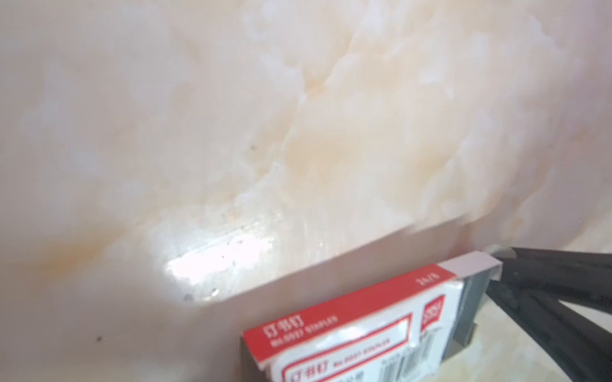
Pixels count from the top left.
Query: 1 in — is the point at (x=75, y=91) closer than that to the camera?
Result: no
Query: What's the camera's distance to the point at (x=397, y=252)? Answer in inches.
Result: 5.1
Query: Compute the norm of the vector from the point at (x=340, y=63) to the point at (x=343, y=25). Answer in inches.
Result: 0.3
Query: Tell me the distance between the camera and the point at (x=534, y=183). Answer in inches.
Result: 6.9
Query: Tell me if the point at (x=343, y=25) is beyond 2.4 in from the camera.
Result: yes
